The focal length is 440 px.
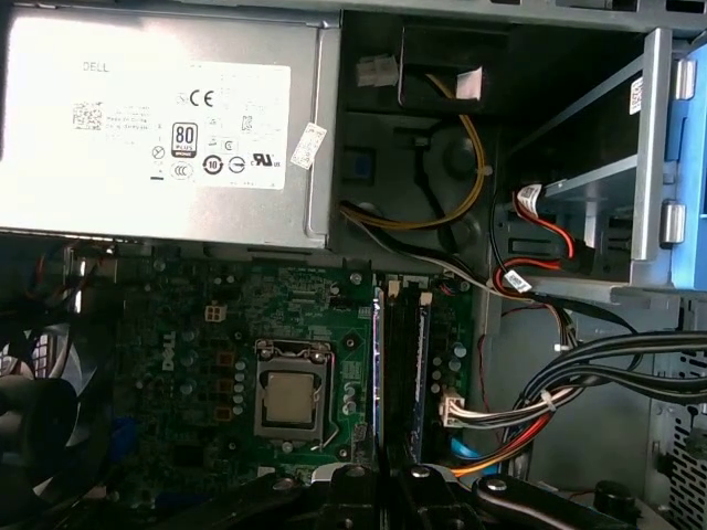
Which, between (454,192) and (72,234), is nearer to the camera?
(72,234)

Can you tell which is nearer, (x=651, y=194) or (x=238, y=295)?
(x=651, y=194)

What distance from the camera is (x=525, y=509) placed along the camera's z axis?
92 millimetres

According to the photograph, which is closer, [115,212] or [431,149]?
[115,212]

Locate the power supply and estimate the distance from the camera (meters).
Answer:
(167, 123), 0.149 meters

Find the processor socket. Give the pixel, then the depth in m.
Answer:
(293, 399), 0.287 m

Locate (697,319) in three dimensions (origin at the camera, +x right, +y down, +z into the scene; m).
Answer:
(0.216, 0.031, 0.271)

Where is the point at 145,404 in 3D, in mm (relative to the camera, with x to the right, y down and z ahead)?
(-139, 90, 293)

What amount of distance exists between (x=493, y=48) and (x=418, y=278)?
0.163 metres

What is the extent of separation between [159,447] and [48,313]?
0.132 m

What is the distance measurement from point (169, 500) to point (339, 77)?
28.8cm

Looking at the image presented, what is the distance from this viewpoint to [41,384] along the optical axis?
0.627 feet

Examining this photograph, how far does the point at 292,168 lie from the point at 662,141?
12.5cm

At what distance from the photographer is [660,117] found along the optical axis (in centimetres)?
14.5

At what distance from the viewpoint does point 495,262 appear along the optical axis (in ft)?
0.972

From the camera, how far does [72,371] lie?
22.4cm

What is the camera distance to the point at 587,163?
0.195 metres

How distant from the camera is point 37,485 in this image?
19.6cm

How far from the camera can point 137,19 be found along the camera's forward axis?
148 mm
